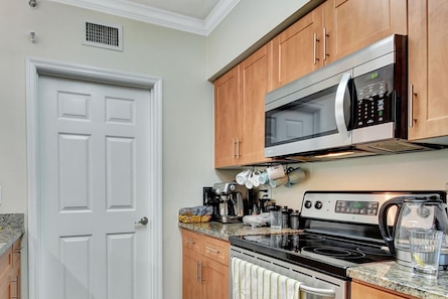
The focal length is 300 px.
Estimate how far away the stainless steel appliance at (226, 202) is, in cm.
256.1
